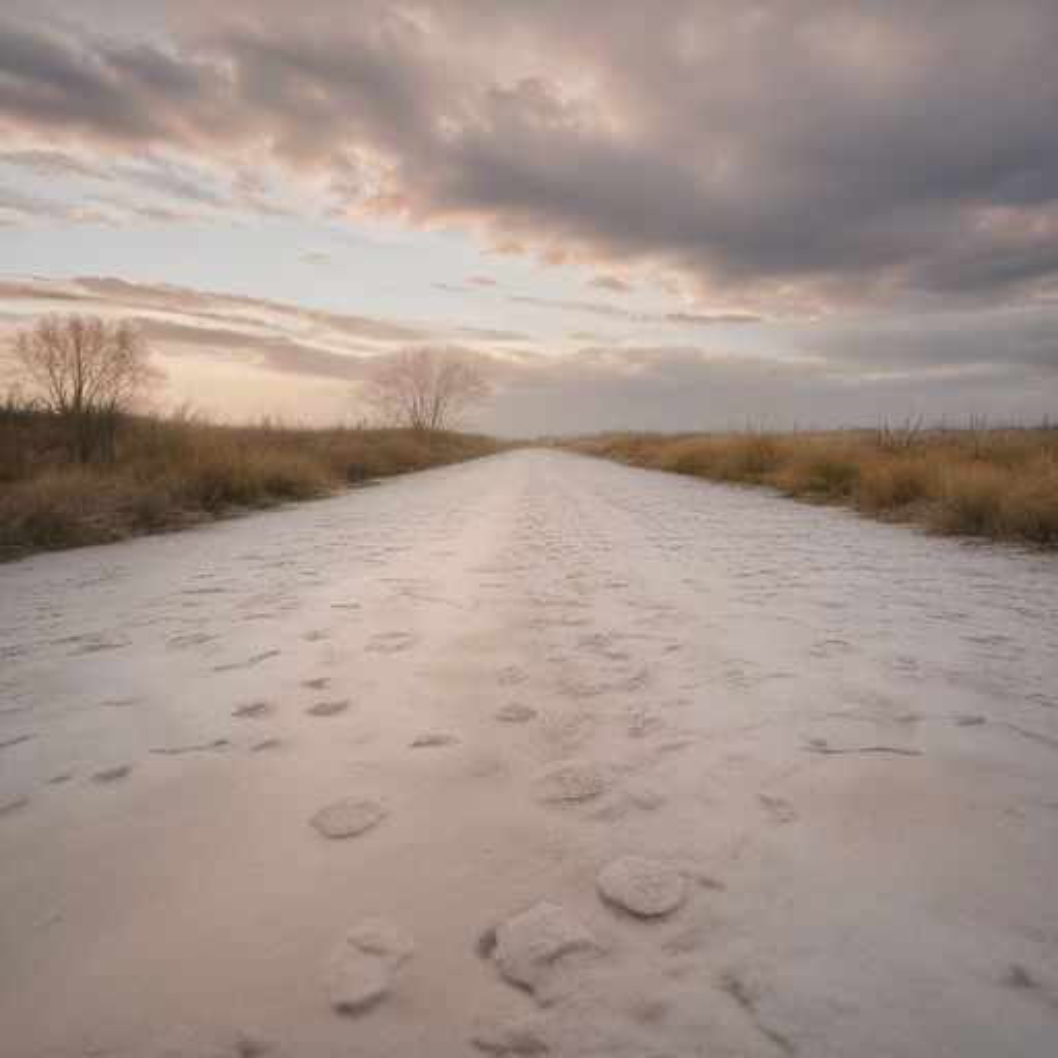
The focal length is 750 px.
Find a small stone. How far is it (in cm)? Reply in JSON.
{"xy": [538, 943], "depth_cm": 95.5}
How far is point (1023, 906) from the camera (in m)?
1.009
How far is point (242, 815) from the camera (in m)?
1.250
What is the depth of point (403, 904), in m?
1.034
